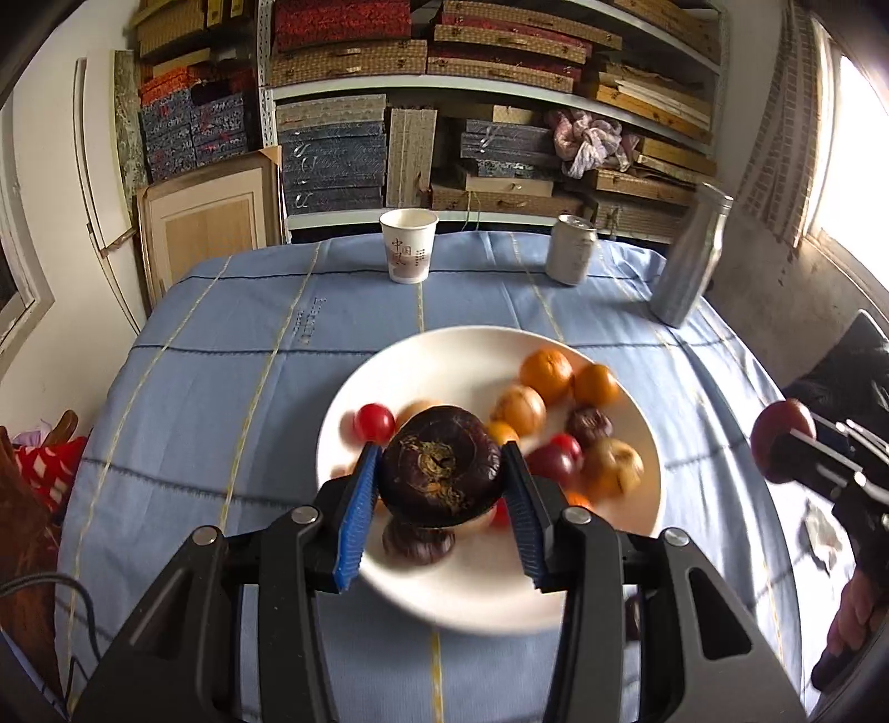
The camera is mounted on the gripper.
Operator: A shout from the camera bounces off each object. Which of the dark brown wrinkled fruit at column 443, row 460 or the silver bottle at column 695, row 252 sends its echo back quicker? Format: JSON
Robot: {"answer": "the dark brown wrinkled fruit"}
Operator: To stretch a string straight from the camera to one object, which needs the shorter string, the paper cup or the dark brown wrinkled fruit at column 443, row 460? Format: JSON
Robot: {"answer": "the dark brown wrinkled fruit"}
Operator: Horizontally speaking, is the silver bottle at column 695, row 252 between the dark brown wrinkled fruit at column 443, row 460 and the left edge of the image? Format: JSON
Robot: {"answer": "no"}
